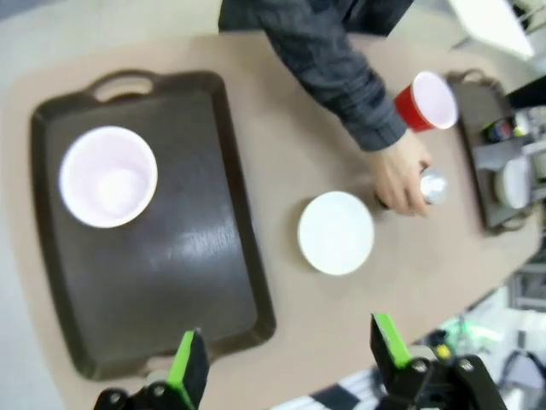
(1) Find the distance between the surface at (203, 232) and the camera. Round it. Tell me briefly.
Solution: Roughly 40cm from the viewpoint.
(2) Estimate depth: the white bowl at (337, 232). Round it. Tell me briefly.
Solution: About 42cm from the camera.
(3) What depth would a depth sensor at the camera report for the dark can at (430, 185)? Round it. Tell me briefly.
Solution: Around 39cm.
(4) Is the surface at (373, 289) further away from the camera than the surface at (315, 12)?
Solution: yes
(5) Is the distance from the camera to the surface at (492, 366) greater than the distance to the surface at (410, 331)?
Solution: yes
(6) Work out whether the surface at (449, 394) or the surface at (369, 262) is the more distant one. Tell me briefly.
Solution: I think the surface at (369, 262).
